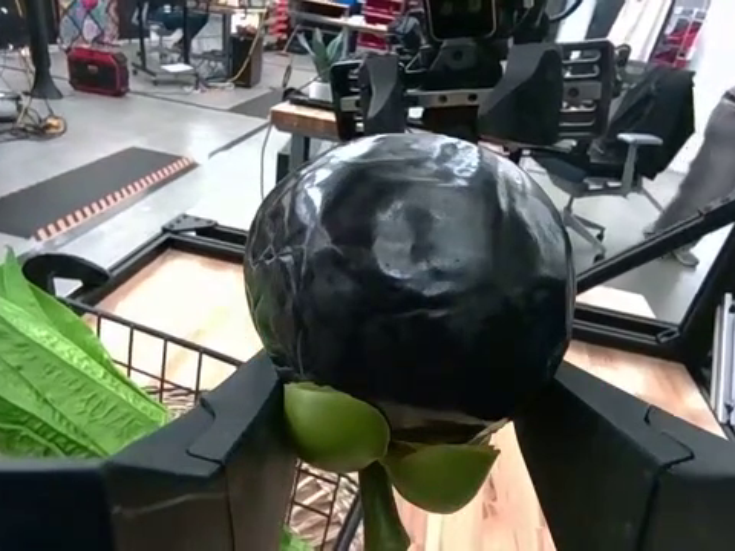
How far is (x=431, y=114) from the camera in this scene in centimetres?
33.6

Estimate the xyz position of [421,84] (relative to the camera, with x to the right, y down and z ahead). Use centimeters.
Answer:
(3.6, -12.5, 32.4)

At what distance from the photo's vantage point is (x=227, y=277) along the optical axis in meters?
0.672

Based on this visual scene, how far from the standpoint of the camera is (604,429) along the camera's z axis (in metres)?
0.068

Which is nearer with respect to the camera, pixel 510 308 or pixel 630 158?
pixel 510 308

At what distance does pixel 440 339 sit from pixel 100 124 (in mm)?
4770

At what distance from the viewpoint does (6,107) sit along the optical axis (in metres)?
3.718

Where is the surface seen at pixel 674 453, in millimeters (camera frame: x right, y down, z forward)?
(38, 22, 60)

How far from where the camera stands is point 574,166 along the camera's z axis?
2890mm

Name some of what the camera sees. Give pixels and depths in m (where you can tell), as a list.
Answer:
- green calyx [336,429]: 0.081 m
- dark glossy round toy vegetable [405,262]: 0.079 m
- person [732,141]

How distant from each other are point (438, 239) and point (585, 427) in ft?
0.119

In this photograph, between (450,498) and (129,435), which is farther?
(129,435)

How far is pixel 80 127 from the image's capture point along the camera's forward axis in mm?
3987

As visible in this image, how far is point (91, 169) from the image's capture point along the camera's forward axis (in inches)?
128.39

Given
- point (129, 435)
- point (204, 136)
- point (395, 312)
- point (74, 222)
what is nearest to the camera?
point (395, 312)

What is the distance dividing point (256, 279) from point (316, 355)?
0.067 feet

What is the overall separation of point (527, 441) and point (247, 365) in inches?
2.15

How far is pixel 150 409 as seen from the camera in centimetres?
31.8
